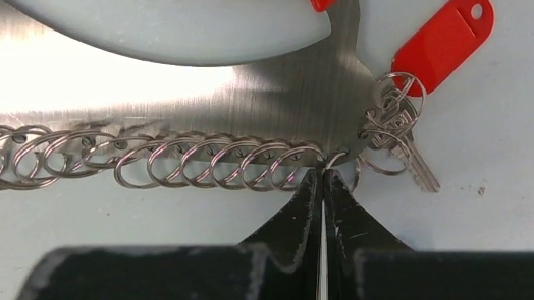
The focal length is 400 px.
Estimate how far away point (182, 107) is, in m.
0.136
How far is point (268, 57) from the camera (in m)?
0.140
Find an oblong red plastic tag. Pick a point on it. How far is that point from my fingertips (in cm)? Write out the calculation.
Where the fingertips would meet: at (323, 176), depth ≈ 14.9 cm
Oblong red plastic tag: at (447, 40), depth ≈ 15.2 cm
Forward = object depth − fingertip depth = 15.2 − 14.9 = 0.3 cm
Right of the fingertips ≈ 4.8 cm
Down from the fingertips ≈ -5.2 cm
Total distance = √(forward² + right² + down²) = √(0.3² + 4.8² + (-5.2)²) = 7.1 cm
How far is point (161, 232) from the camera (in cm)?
14.9
